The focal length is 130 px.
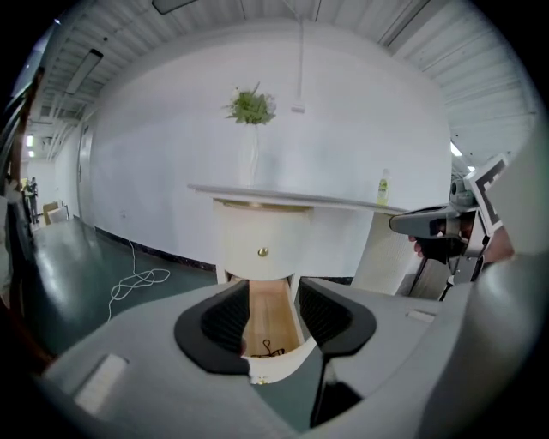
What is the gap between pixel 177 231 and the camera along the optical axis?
0.967 m

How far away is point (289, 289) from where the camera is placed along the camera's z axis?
1.478ft

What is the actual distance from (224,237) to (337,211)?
79.7 cm

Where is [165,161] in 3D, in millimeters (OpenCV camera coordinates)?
(-892, -477, 830)

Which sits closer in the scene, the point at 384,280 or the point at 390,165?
the point at 384,280

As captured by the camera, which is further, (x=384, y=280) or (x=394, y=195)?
(x=394, y=195)

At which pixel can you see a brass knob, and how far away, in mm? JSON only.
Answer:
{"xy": [262, 251], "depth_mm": 359}

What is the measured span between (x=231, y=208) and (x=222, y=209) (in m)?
0.035

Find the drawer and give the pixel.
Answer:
[268, 322]

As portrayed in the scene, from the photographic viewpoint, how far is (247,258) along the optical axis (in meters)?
0.370

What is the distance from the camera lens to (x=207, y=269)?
1.042m

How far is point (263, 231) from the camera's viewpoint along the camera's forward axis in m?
0.348

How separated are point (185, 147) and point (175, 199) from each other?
41.6 cm

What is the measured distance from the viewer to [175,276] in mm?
890

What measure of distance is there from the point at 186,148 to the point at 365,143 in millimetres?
1326

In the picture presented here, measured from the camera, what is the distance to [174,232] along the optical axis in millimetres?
973

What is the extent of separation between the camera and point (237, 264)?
38.5 centimetres

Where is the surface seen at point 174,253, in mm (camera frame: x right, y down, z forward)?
(-930, 320, 1024)
